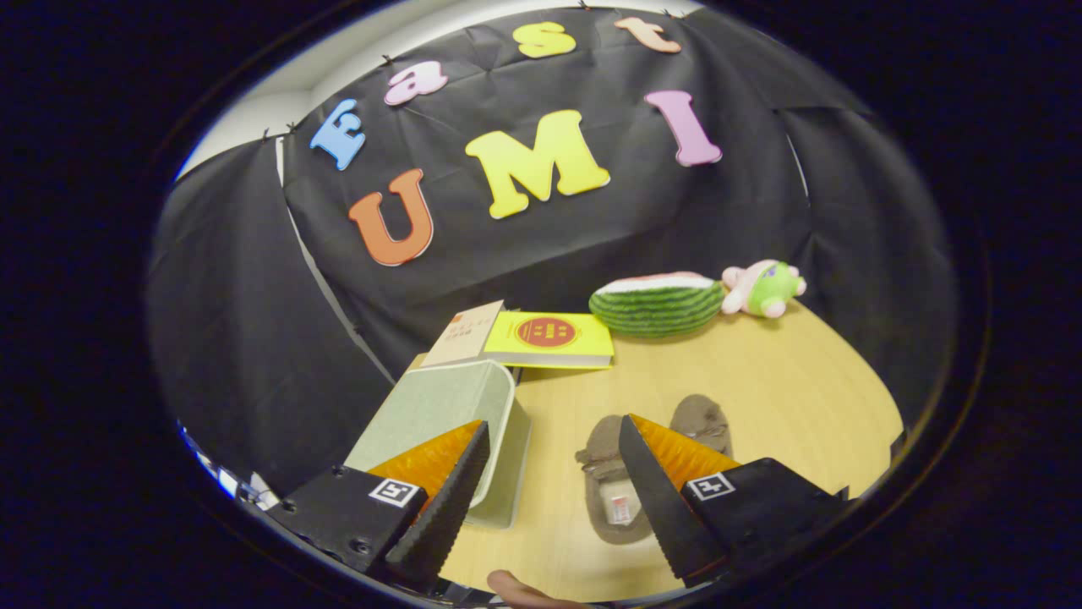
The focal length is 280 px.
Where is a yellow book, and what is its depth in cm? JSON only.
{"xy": [535, 339], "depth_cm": 59.5}
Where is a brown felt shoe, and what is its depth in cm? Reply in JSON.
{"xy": [700, 421], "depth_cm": 28.5}
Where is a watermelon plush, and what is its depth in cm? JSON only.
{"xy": [655, 305], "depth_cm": 53.1}
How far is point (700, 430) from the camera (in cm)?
27.3
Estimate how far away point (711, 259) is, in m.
0.76
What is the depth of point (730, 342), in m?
0.48
